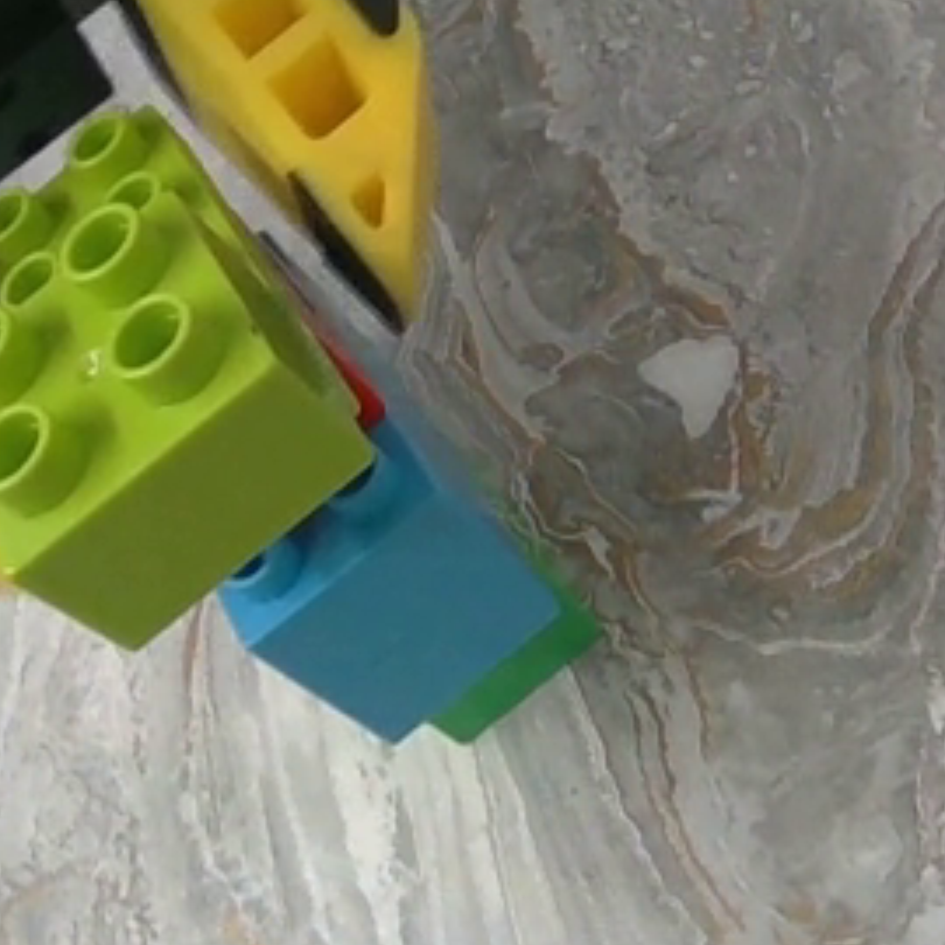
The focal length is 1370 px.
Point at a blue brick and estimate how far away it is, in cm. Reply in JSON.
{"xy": [397, 596], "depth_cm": 17.7}
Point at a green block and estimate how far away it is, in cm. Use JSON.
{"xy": [148, 411], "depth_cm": 12.6}
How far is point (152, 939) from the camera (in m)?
0.24
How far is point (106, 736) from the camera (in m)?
0.27
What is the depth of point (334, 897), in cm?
23.1
